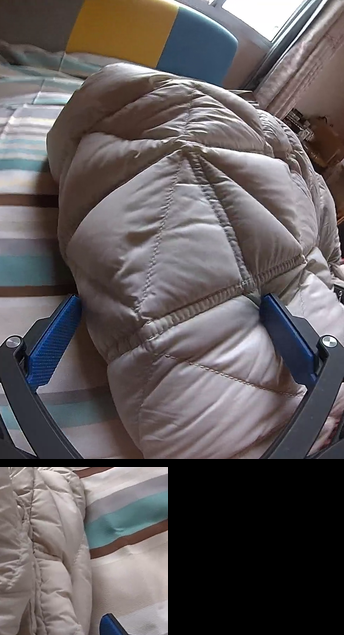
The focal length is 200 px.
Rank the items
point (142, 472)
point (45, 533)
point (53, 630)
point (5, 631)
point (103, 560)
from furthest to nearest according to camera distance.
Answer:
point (142, 472), point (103, 560), point (45, 533), point (53, 630), point (5, 631)

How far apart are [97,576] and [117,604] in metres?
0.02

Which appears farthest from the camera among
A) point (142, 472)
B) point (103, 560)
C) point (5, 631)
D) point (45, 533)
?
point (142, 472)

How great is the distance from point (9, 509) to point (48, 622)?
0.06m

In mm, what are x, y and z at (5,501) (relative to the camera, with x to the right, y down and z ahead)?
(-34, -23, 81)

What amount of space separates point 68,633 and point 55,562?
0.127 feet

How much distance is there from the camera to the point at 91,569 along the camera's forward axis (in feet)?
0.45

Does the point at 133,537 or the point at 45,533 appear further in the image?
the point at 133,537

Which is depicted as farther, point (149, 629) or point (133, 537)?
point (133, 537)

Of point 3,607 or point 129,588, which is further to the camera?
point 129,588

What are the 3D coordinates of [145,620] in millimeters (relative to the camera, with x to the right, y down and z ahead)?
(41, 41, 115)

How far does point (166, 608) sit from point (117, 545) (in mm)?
56

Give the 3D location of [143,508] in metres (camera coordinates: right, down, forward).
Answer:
(0.050, -0.033, 0.153)

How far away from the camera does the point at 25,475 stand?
0.12m

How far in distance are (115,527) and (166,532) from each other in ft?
0.13

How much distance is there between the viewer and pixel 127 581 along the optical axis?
129 mm

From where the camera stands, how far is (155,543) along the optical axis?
5.45 inches

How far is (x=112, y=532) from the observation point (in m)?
0.15

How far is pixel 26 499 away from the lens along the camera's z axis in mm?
111

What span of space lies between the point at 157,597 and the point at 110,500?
84 mm

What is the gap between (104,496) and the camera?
16.4 cm

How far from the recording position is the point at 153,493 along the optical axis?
0.514 ft

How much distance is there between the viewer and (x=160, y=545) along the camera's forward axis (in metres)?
0.14
